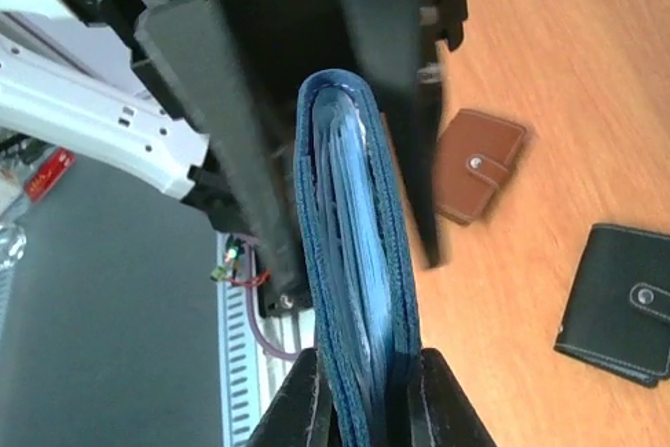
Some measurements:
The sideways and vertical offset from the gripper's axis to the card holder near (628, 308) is 18.6 cm right and 17.7 cm down.
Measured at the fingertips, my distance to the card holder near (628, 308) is 35.2 cm.
